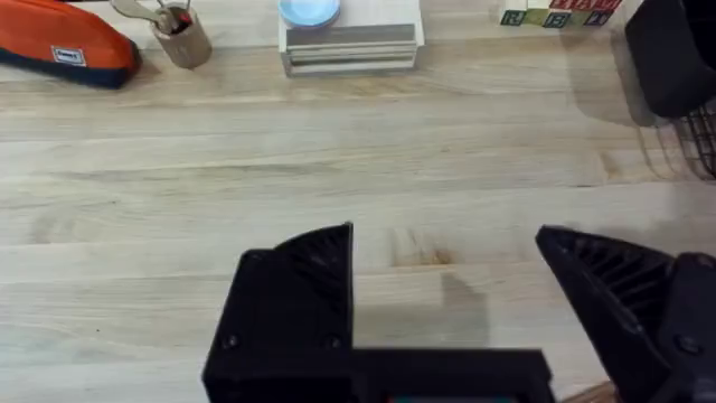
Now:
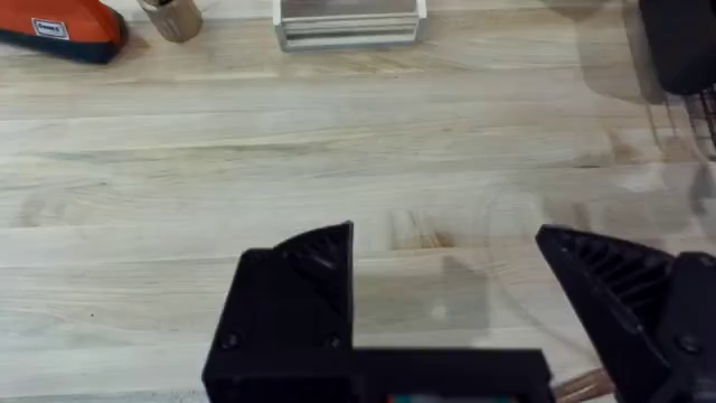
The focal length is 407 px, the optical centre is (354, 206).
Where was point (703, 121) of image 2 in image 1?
[691, 143]
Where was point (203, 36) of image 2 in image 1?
[212, 63]
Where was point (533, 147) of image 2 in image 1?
[528, 167]
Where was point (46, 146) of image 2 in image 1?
[59, 166]
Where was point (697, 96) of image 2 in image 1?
[684, 119]
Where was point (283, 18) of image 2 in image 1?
[289, 46]
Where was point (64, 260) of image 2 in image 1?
[72, 276]
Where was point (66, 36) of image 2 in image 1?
[83, 62]
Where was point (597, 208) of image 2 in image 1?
[591, 226]
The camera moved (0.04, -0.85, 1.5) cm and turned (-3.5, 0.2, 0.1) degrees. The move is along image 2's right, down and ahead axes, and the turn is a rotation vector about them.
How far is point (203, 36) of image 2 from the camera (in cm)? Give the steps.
In image 1: (212, 63)
Lens distortion: small
Corrected for the turn = (212, 63) rotated by (3.5, -0.2, -0.1) degrees = (207, 34)
Disparity in x = 207 - 203 = 4 px, too small to triangulate
Depth by eye: about 54.6 cm
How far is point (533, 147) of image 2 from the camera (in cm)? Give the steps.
In image 1: (528, 167)
Lens distortion: small
Corrected for the turn = (528, 167) rotated by (3.5, -0.2, -0.1) degrees = (528, 142)
Disparity in x = 528 - 533 = -5 px, too small to triangulate
Depth by eye: about 50.5 cm
